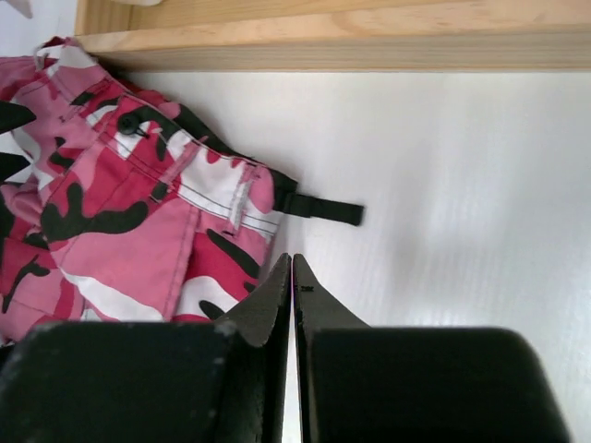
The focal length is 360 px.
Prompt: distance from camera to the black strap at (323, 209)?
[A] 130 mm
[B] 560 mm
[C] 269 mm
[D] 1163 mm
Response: C

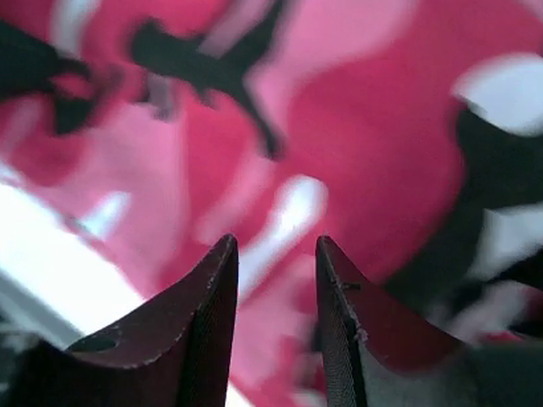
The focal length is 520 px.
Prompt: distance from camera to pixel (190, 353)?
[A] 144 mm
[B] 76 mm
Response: B

